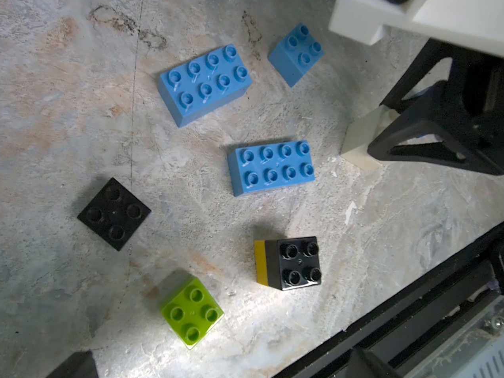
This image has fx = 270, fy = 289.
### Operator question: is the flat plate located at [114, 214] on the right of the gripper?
no

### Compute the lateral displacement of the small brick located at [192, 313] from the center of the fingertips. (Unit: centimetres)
1.8 to the left

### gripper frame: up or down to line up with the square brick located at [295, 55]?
up

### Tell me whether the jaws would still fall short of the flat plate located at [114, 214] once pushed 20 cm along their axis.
no

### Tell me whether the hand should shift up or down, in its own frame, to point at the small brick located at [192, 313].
down

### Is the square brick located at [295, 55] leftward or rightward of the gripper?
right

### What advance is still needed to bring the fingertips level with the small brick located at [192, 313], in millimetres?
65

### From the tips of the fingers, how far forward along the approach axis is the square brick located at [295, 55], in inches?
7.4

